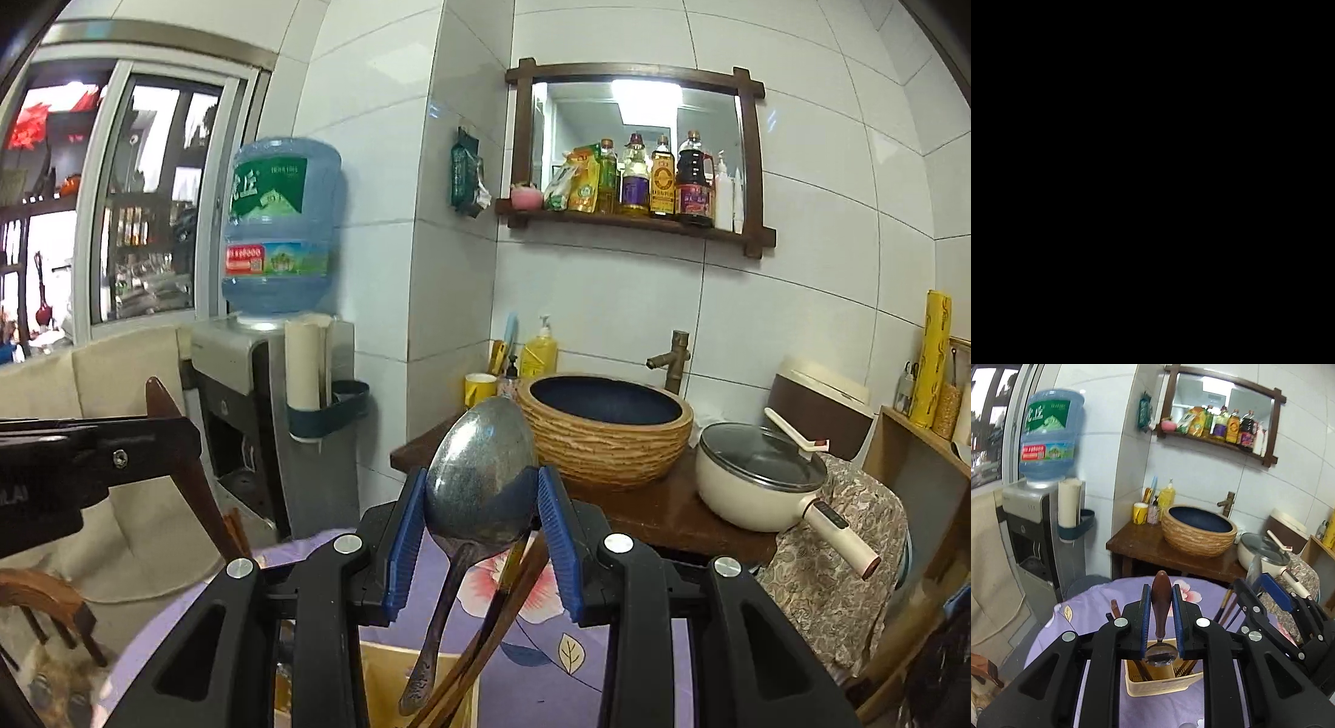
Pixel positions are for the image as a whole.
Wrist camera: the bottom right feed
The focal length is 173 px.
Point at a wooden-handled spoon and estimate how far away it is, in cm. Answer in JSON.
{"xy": [1160, 602], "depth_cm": 11.4}
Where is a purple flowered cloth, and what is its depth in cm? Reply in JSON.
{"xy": [1087, 611], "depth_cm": 41.6}
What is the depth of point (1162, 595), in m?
0.11
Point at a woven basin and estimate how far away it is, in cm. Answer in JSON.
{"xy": [1198, 531], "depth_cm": 68.3}
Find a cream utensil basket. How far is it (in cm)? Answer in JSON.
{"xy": [1160, 682], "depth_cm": 18.1}
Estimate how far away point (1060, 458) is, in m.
0.52
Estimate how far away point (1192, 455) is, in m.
0.92
